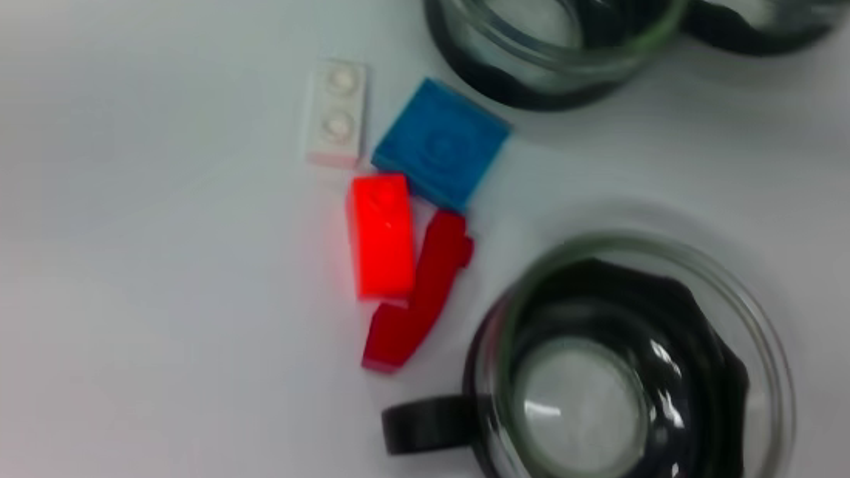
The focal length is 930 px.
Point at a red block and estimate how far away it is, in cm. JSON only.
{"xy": [382, 234], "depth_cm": 26.4}
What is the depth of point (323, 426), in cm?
25.3
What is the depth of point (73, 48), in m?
0.29
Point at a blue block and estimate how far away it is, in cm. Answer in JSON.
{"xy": [442, 144], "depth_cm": 28.2}
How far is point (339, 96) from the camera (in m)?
0.29
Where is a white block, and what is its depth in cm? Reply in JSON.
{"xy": [337, 110], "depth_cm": 28.9}
